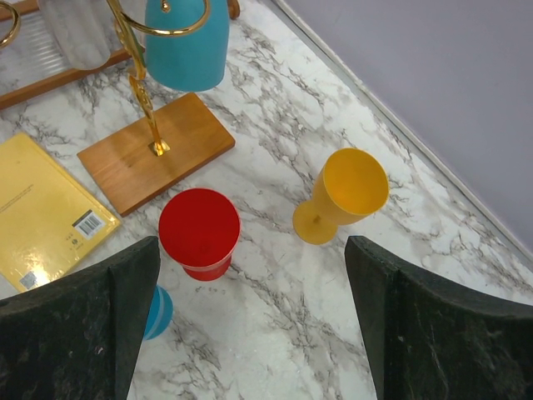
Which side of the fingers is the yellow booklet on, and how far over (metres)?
0.291m to the left
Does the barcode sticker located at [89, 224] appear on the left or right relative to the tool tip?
left
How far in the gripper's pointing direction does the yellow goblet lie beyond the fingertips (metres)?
0.204m
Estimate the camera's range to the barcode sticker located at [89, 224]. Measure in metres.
0.461m
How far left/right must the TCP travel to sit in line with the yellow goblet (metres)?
0.120m to the right
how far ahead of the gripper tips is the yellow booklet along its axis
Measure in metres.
0.189m
